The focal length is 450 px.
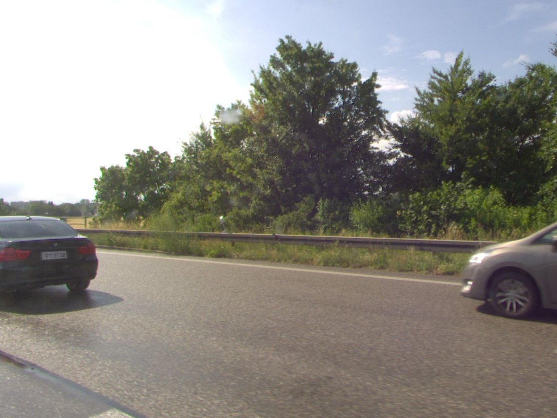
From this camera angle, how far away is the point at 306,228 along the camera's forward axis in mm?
17906

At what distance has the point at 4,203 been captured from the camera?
6635 centimetres

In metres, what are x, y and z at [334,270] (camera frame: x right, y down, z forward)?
(1.49, 1.55, 11.91)

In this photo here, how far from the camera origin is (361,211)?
15933 millimetres

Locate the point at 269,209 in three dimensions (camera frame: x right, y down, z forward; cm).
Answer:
(-33, 4, 1979)

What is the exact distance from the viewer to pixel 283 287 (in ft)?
29.5

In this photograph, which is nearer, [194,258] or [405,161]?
[194,258]

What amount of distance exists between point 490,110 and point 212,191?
48.1ft

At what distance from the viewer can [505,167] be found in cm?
1570

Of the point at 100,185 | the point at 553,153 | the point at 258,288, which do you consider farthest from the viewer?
the point at 100,185

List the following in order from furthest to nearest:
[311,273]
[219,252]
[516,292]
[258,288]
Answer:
1. [219,252]
2. [311,273]
3. [258,288]
4. [516,292]

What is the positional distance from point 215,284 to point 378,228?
7.73 metres

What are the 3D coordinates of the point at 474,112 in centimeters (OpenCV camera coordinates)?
(741, -351, 1636)

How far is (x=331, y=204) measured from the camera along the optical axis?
17.7 meters

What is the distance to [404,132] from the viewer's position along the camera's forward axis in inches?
712

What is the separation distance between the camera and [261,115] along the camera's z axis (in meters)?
21.7

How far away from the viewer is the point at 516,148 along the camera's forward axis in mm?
19017

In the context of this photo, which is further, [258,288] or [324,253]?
[324,253]

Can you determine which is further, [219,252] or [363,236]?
[219,252]

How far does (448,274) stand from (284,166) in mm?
10346

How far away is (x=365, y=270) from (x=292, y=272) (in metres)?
1.97

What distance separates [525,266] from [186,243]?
47.0 feet

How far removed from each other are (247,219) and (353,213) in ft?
17.2
